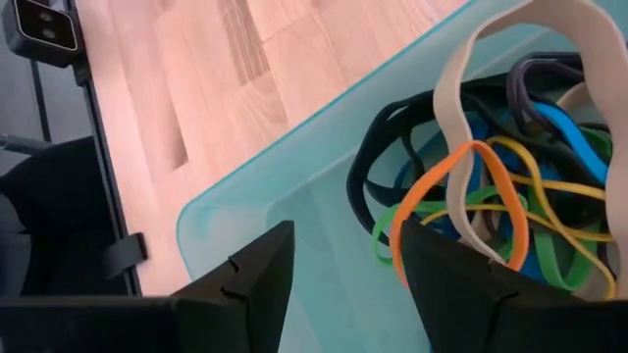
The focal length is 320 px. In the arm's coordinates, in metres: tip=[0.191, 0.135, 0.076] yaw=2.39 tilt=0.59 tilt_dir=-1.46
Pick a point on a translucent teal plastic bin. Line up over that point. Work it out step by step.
Translucent teal plastic bin: at (351, 310)
Where the gripper would land: (403, 212)
Error right in the image ~ -0.031 m
Error up in the image ~ -0.062 m
Image right, in the arm's axes = (cos(yaw), sin(yaw)) = (cos(2.39), sin(2.39)) = (-0.731, 0.683)
Image up, in the arm's axes = (-sin(yaw), cos(yaw)) = (-0.683, -0.731)
Move = error right * image right + error up * image up = -0.031 * (-0.731, 0.683) + (-0.062) * (-0.683, -0.731) = (0.065, 0.024) m
Target = tip + move = (0.191, 0.135) + (0.065, 0.024) = (0.256, 0.159) m
Length of the move = sqrt(0.065**2 + 0.024**2) = 0.069 m
Lined up before the move (within 0.02 m)? 0.069 >= 0.02, so no
